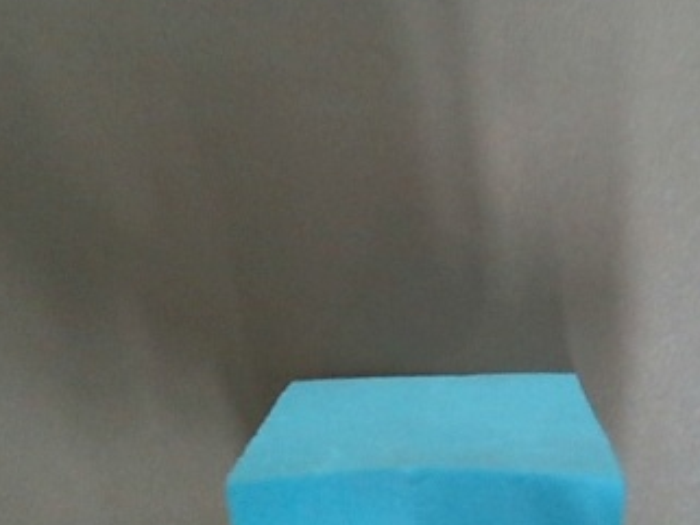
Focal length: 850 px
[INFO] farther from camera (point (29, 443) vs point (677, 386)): Point (29, 443).
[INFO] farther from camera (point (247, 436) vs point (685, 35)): Point (247, 436).
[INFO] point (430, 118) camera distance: 0.172 metres.
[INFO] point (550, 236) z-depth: 0.171 metres.
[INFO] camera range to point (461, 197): 0.174 metres.
